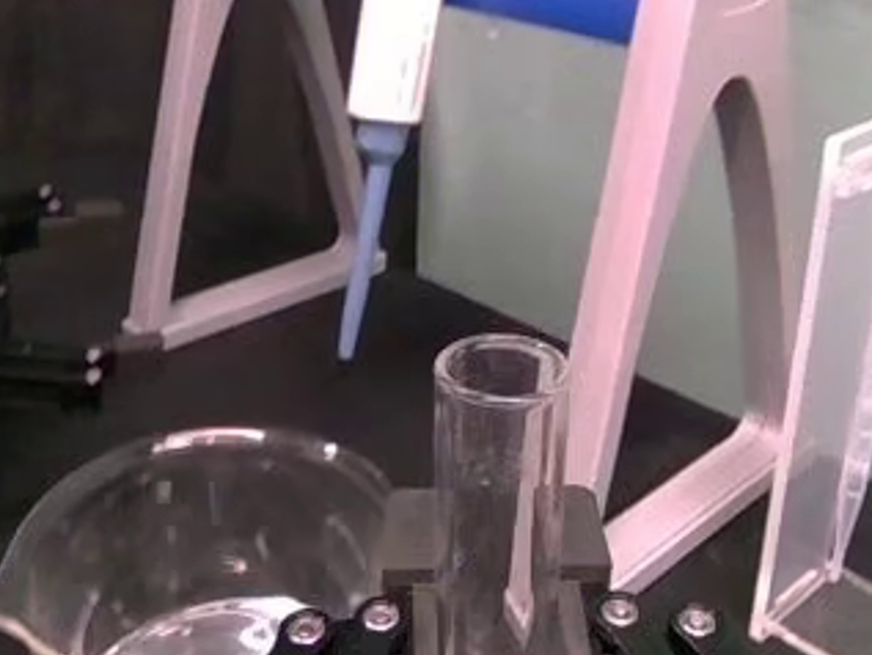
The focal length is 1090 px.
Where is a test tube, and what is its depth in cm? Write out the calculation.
Location: (499, 381)
Opposite edges: (438, 539), (559, 539)
Apparent size = 559 − 438 = 121 px
Physical size ≈ 1.6 cm
Depth = focal length × physical size / apparent size = 1090 × 1.6 / 121 = 14.4 cm
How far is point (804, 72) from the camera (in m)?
0.75
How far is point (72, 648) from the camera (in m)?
0.27
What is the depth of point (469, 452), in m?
0.14
